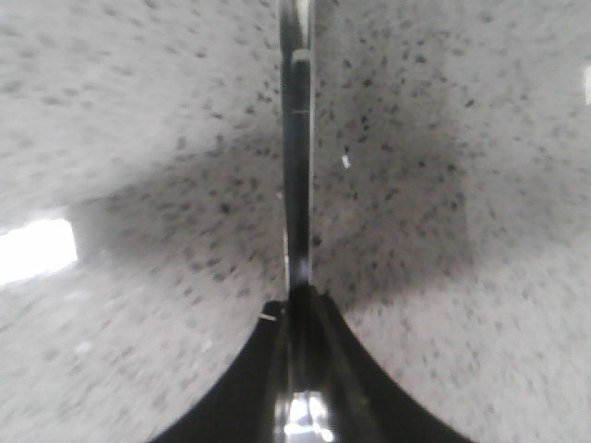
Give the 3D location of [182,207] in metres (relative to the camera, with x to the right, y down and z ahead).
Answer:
(-0.029, -0.001, 0.121)

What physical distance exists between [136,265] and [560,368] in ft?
0.47

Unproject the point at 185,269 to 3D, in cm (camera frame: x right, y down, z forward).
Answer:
(-3.0, 1.6, 12.7)

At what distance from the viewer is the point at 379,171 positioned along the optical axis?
0.12m

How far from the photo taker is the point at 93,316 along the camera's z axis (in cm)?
12.8

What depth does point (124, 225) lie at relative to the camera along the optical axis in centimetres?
12.1

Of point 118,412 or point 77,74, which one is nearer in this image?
point 77,74

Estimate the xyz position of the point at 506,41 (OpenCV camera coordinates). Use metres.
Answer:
(0.055, -0.044, 0.119)

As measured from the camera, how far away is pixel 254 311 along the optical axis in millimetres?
134

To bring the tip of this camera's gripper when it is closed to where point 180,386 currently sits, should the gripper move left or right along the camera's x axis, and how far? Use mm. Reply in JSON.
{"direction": "left", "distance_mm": 37}

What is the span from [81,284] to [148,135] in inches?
1.79

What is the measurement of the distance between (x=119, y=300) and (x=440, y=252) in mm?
93

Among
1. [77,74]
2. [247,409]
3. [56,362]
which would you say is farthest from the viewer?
[56,362]

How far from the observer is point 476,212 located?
0.438 ft

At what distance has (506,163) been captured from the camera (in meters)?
0.13

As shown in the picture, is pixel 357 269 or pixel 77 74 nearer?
pixel 77 74

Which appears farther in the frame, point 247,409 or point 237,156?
point 237,156

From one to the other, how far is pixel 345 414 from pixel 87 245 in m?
0.08

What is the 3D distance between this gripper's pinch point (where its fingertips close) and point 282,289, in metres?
0.02

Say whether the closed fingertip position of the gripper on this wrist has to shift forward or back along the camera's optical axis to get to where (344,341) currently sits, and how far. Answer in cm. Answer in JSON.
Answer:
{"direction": "back", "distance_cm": 2.6}

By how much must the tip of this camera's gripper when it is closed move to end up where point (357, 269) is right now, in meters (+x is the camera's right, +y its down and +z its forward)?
(0.016, -0.014, 0.018)

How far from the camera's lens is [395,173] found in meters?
0.13

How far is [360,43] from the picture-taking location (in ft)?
0.37

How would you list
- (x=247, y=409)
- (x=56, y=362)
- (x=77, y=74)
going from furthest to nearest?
(x=56, y=362) > (x=77, y=74) > (x=247, y=409)

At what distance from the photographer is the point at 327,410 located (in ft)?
0.27

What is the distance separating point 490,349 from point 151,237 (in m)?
0.11
